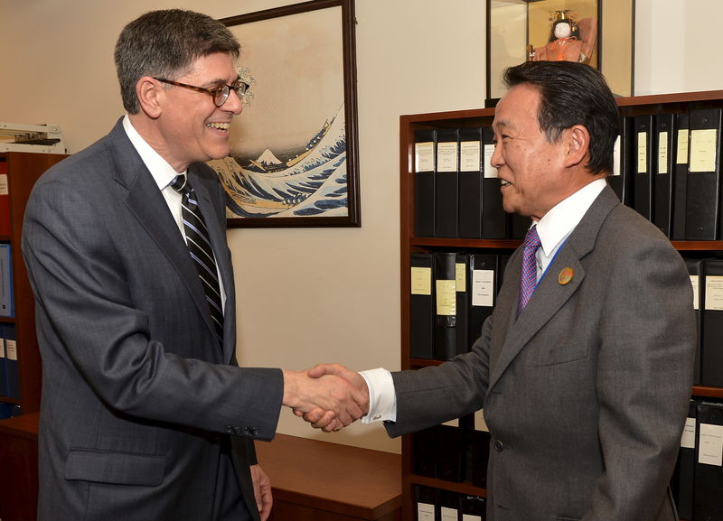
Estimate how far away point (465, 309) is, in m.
2.602
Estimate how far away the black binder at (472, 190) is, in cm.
255.9
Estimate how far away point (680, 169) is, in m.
2.199
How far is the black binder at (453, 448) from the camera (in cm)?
266.0
